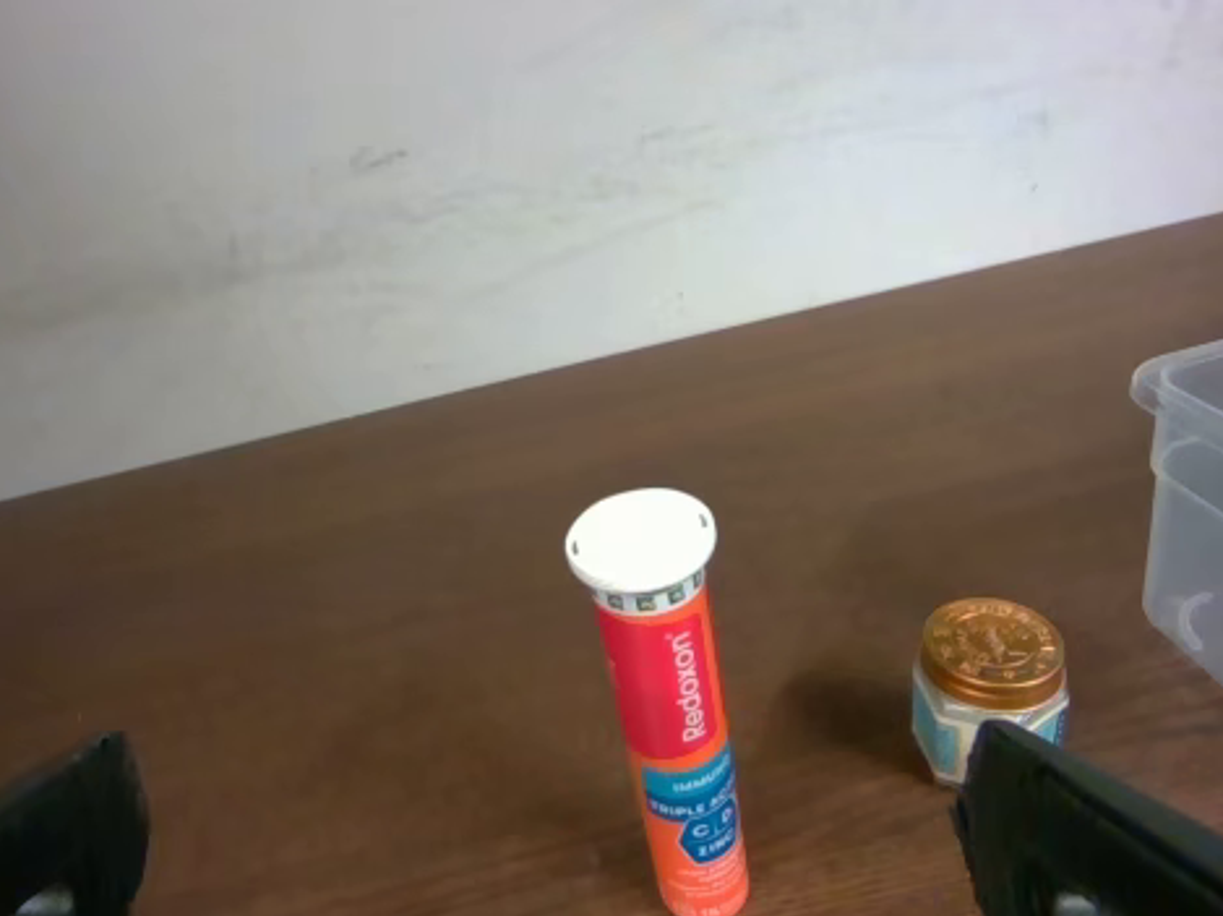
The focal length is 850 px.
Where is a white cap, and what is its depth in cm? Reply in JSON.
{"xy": [642, 536], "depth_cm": 18.3}
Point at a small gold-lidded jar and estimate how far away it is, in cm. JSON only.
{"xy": [989, 674], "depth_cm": 24.0}
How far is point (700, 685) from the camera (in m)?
0.19
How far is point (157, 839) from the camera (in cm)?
32.0
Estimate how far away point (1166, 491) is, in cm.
28.7
